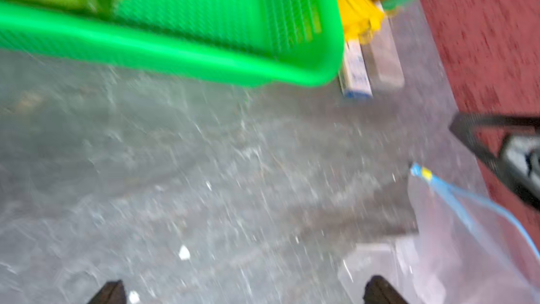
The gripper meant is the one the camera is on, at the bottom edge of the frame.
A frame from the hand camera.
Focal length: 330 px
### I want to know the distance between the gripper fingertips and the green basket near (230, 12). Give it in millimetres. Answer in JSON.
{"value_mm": 340}

